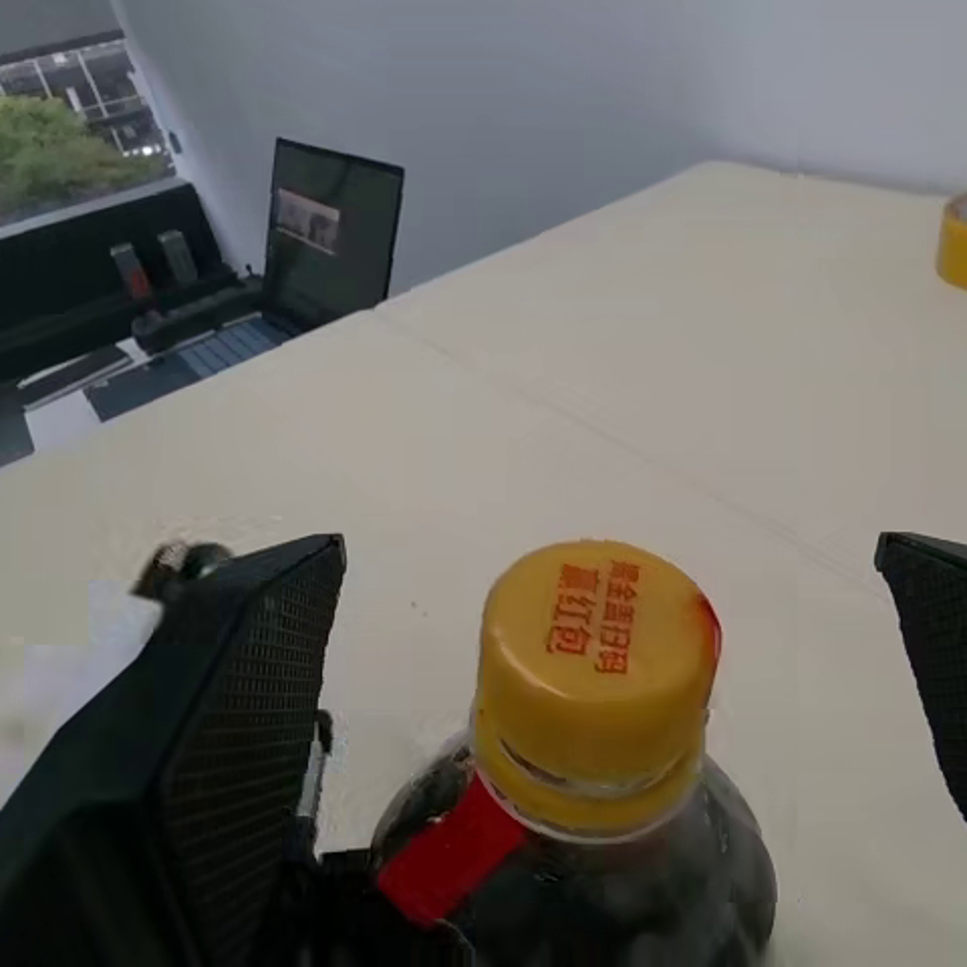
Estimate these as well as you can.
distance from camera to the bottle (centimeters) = 8.2
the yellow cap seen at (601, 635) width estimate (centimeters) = 2.4
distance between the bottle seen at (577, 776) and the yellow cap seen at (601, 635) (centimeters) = 1.5
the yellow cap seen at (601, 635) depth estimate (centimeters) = 8.4
